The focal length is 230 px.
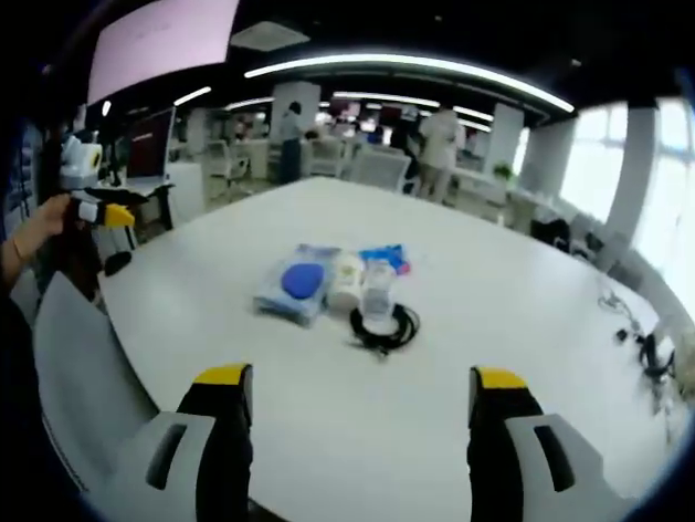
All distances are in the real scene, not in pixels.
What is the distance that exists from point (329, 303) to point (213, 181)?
353.8cm

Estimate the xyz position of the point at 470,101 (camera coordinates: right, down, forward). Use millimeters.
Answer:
(2979, -4010, 4233)

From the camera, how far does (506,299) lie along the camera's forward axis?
0.459 m

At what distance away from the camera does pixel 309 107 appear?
4.932 metres

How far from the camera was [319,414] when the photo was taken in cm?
23.6

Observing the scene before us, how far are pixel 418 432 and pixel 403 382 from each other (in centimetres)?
7.9

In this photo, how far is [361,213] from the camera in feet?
2.649

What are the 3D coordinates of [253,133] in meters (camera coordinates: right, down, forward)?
(-2.414, -3.237, 4.982)

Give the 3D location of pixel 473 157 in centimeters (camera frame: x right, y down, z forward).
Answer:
(305.8, -256.8, 476.1)

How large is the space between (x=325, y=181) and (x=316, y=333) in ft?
3.161

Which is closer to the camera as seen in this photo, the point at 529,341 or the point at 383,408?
the point at 383,408

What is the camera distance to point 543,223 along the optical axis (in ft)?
5.990

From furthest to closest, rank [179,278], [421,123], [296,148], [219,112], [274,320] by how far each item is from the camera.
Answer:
[219,112] > [296,148] > [421,123] > [179,278] > [274,320]

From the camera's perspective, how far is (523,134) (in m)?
3.899

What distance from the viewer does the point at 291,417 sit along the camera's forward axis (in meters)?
0.227

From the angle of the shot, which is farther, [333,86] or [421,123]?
[333,86]

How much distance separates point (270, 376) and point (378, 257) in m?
0.346

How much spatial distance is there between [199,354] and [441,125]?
2.782 metres

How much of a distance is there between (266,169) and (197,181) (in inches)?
96.36

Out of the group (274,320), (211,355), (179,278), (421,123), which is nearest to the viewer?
(211,355)

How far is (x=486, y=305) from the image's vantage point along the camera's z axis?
435 millimetres

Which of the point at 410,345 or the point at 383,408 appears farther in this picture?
the point at 410,345

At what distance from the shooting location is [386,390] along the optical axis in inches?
10.65
